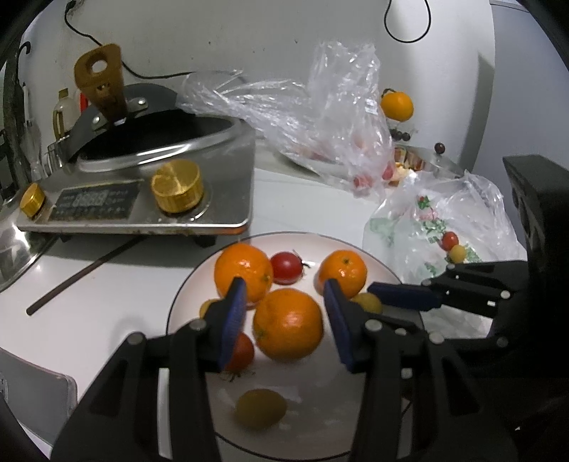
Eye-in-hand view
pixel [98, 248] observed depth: 18.8 centimeters
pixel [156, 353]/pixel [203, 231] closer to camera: Pixel [156, 353]
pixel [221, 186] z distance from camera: 16.9 centimeters
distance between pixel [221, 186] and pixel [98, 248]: 18.0 centimeters
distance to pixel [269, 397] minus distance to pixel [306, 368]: -3.3 centimeters
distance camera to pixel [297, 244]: 19.3 centimeters
